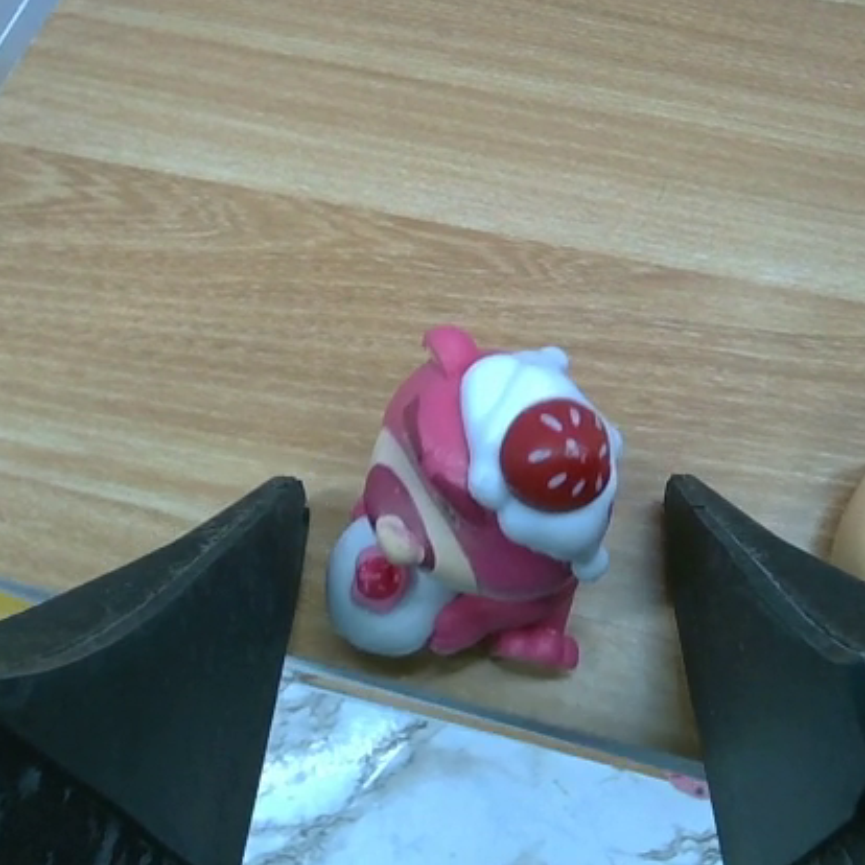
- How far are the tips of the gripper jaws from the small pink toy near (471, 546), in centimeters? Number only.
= 4.2
